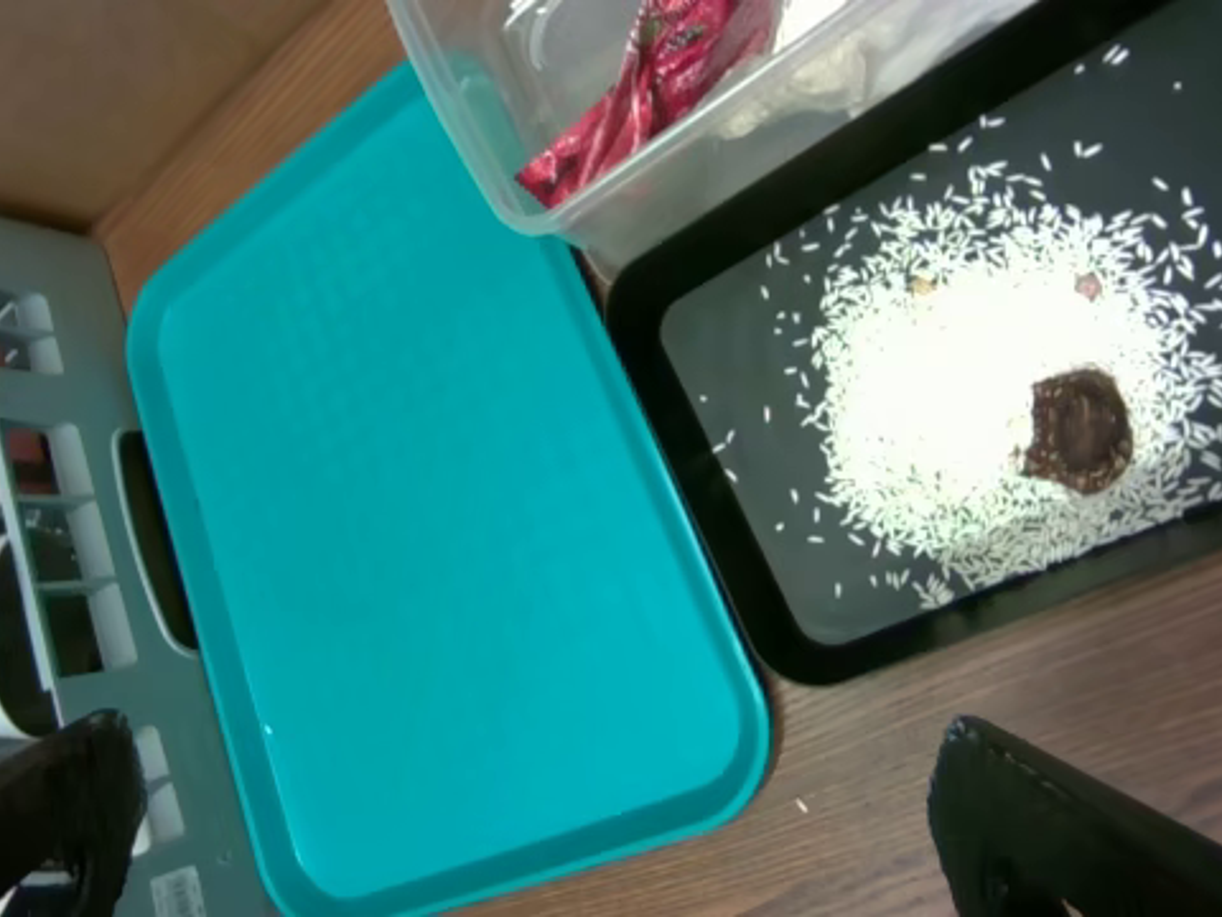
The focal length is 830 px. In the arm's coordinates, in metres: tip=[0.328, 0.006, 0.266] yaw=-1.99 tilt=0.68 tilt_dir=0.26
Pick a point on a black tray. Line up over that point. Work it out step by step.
Black tray: at (701, 268)
Going straight down, the gripper lands at: (839, 592)
Offset right in the picture ≈ -0.053 m
Offset up in the picture ≈ 0.138 m
Picture right, in the arm's axes = (cos(yaw), sin(yaw)) = (cos(-1.99), sin(-1.99)) = (-0.407, -0.913)
Picture up, in the arm's axes = (-sin(yaw), cos(yaw)) = (0.913, -0.407)
Move = offset right × picture right + offset up × picture up = -0.053 × (-0.407, -0.913) + 0.138 × (0.913, -0.407) = (0.148, -0.008) m
New position = tip + move = (0.328, 0.006) + (0.148, -0.008) = (0.476, -0.002) m
Length of the move = √(0.148² + (-0.008)²) = 0.148 m
Already lined up (within 0.02 m)? 0.148 ≥ 0.02, so no
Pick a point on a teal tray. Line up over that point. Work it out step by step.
Teal tray: at (492, 704)
Going straight down, the gripper lands at: (839, 592)
Offset right in the picture ≈ -0.164 m
Offset up in the picture ≈ -0.062 m
Picture right, in the arm's axes = (cos(yaw), sin(yaw)) = (cos(-1.99), sin(-1.99)) = (-0.407, -0.913)
Picture up, in the arm's axes = (-sin(yaw), cos(yaw)) = (0.913, -0.407)
Move = offset right × picture right + offset up × picture up = -0.164 × (-0.407, -0.913) + (-0.062) × (0.913, -0.407) = (0.010, 0.175) m
New position = tip + move = (0.328, 0.006) + (0.010, 0.175) = (0.338, 0.181) m
Length of the move = √(0.010² + 0.175²) = 0.175 m
Already lined up (within 0.02 m)? 0.175 ≥ 0.02, so no
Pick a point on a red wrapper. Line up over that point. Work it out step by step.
Red wrapper: at (655, 92)
Going straight down, the gripper lands at: (839, 592)
Offset right in the picture ≈ -0.056 m
Offset up in the picture ≈ 0.195 m
Picture right, in the arm's axes = (cos(yaw), sin(yaw)) = (cos(-1.99), sin(-1.99)) = (-0.407, -0.913)
Picture up, in the arm's axes = (-sin(yaw), cos(yaw)) = (0.913, -0.407)
Move = offset right × picture right + offset up × picture up = -0.056 × (-0.407, -0.913) + 0.195 × (0.913, -0.407) = (0.201, -0.028) m
New position = tip + move = (0.328, 0.006) + (0.201, -0.028) = (0.529, -0.022) m
Length of the move = √(0.201² + (-0.028)²) = 0.203 m
Already lined up (within 0.02 m)? 0.203 ≥ 0.02, so no
